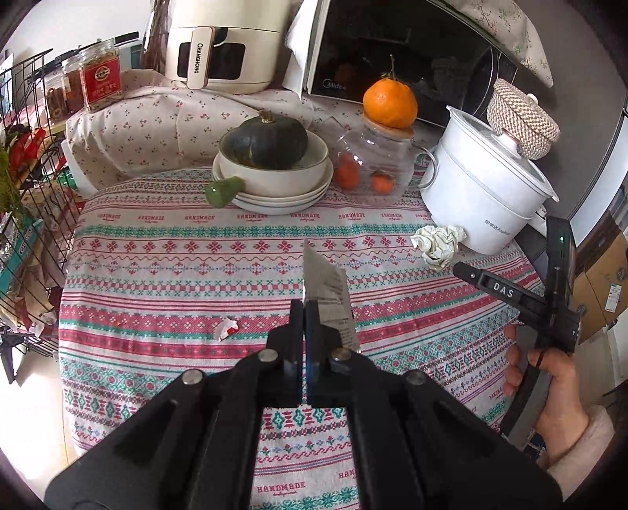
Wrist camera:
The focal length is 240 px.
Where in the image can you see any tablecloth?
(157,282)
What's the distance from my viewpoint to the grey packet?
143 mm
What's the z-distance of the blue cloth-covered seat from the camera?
I can't tell, because I don't see any blue cloth-covered seat.
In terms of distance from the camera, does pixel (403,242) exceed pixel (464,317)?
yes
